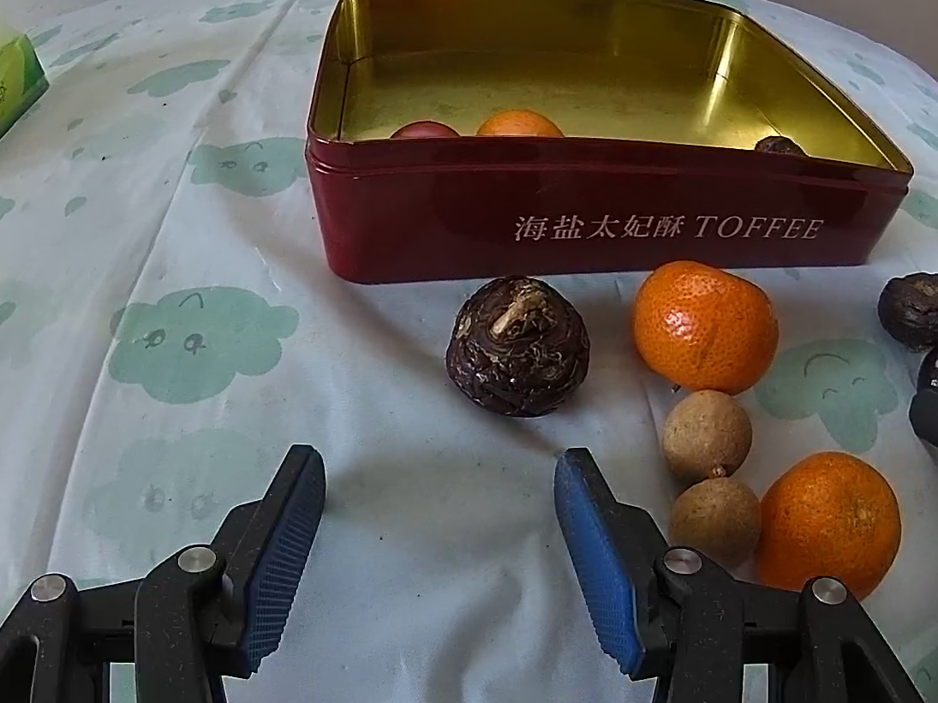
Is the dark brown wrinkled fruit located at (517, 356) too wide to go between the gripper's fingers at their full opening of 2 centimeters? Yes.
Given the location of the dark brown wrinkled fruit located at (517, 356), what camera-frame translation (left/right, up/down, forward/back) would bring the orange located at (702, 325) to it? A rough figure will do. Left by 5 centimeters, down by 1 centimeter, forward by 1 centimeter.
